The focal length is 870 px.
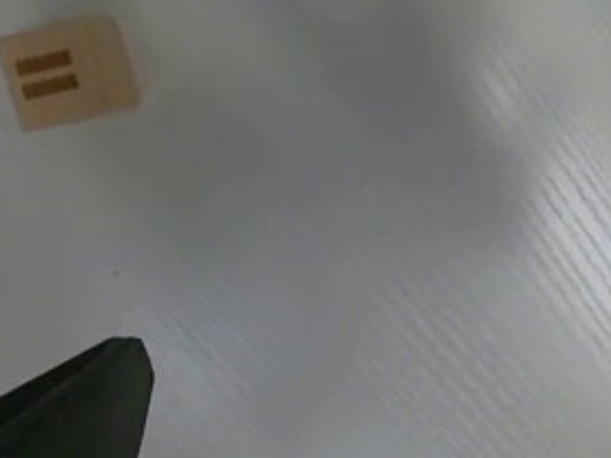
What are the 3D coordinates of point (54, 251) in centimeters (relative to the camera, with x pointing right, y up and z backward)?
(-8.9, -0.8, -32.3)

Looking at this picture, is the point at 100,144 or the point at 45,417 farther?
the point at 100,144

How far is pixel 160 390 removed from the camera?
1.074 feet

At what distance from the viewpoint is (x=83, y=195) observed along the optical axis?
0.317 meters

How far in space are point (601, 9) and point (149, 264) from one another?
0.179 m

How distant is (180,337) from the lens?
0.322 metres

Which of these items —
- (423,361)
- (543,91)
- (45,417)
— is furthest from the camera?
(423,361)

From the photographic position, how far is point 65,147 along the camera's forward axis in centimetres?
31.5

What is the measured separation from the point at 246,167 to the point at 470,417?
4.75 inches

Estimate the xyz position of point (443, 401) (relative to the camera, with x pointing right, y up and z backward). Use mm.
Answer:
(51, -63, -313)

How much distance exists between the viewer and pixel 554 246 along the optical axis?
0.297m

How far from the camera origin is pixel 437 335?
1.013 feet

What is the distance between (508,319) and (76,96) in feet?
0.532

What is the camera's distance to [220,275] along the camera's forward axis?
0.316 m

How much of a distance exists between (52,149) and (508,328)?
17.2 cm

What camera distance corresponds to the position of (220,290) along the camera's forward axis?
1.040 feet

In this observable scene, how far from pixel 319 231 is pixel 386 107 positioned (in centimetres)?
4.9

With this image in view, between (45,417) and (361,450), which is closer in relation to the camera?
(45,417)

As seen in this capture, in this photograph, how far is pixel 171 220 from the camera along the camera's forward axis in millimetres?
315

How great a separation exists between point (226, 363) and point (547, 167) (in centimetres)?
13.5

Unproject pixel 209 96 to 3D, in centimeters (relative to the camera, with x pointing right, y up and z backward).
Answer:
(-3.2, 4.5, -30.4)

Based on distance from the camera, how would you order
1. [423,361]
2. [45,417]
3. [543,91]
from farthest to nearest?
[423,361] → [543,91] → [45,417]
